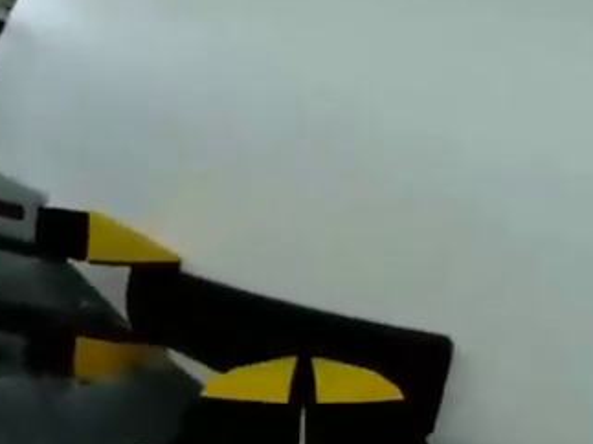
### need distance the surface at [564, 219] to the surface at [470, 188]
3.5 cm

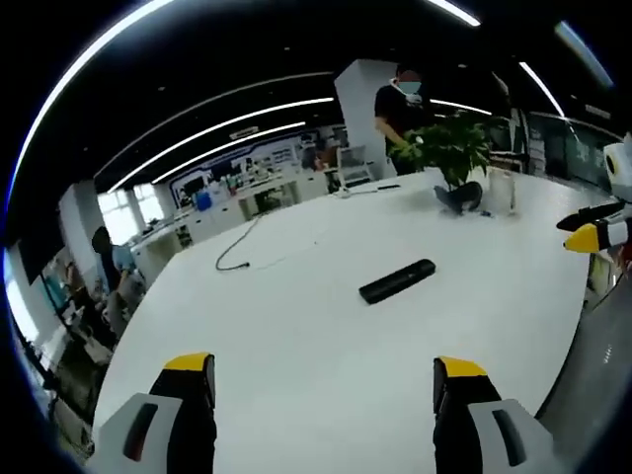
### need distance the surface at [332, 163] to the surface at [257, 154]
249.6 cm

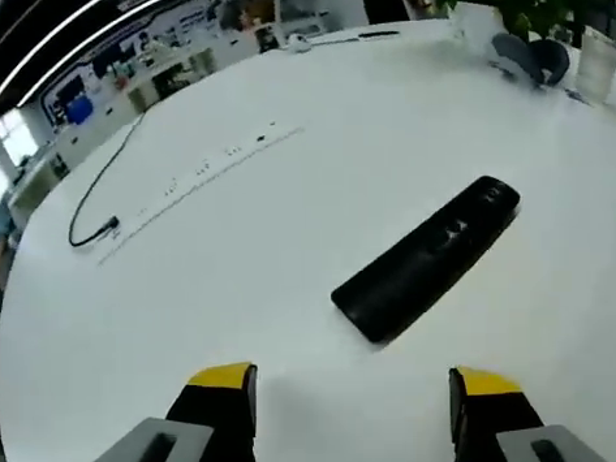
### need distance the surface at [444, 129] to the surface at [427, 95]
9.5 cm

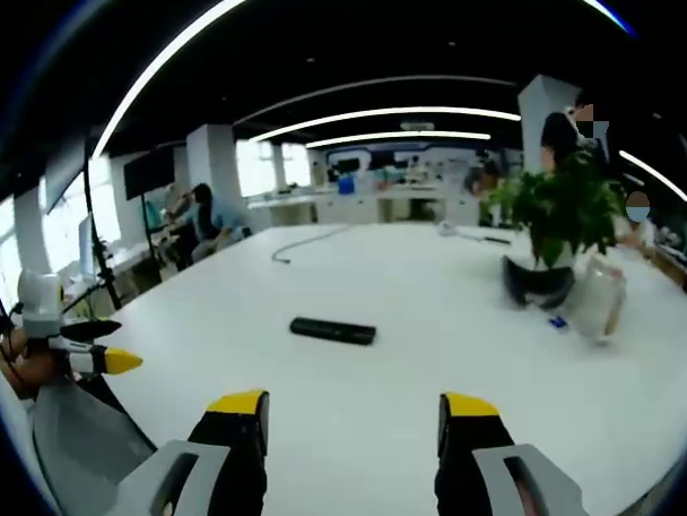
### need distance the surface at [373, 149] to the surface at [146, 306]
524.6 cm

